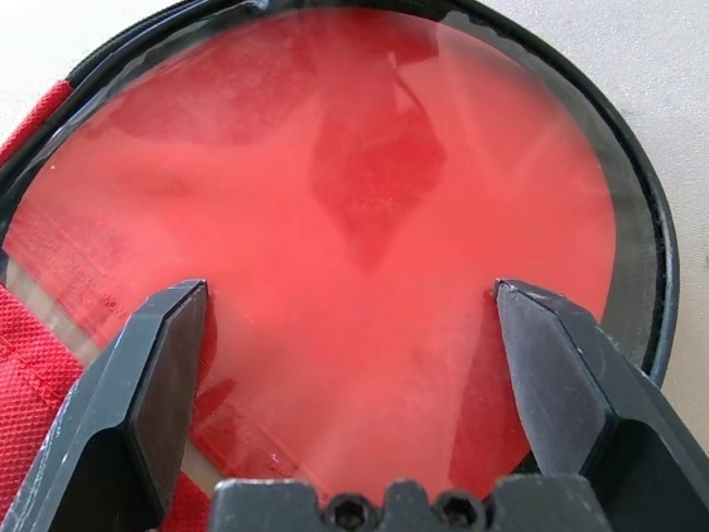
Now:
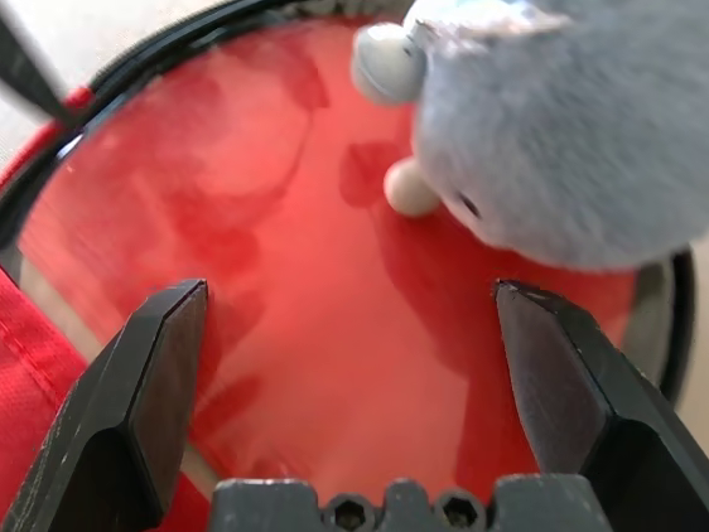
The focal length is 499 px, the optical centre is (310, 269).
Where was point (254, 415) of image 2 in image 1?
[248, 406]
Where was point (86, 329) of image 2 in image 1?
[77, 328]
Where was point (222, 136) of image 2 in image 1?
[207, 129]
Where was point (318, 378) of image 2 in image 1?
[311, 367]
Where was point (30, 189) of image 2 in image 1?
[16, 190]
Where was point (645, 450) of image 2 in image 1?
on the gripper
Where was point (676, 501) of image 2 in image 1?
on the gripper
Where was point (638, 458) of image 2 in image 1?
on the gripper
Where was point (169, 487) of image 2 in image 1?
on the gripper
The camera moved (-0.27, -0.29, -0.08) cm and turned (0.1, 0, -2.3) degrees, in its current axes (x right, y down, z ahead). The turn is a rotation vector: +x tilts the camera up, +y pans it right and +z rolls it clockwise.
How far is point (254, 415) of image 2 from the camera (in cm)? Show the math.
In image 1: (248, 406)
Lens distortion: small
Without the rotation = (248, 406) rotated by (-0.1, 0, 2.3) degrees = (243, 404)
Disparity in x = 243 - 254 = -11 px
Pixels from centre = 243 - 310 = -67 px
Depth = (focal length × move right - pixels from centre × move ahead) / disparity = (499 × (-0.27) - (-67) × (-0.08)) / (-11) = (-134.73 - 5.36) / (-11) = -140.09 / (-11) = 12.7 cm
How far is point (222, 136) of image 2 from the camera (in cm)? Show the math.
In image 1: (207, 129)
Lens distortion: small
Without the rotation = (207, 129) rotated by (-0.1, 0, 2.3) degrees = (213, 126)
Disparity in y = 126 - 136 = -10 px
Pixels from centre = 126 - 269 = -143 px
Depth = (focal length × move down - pixels from centre × move ahead) / disparity = (499 × (-0.29) - (-143) × (-0.08)) / (-10) = (-144.71 - 11.44) / (-10) = -156.15 / (-10) = 15.6 cm
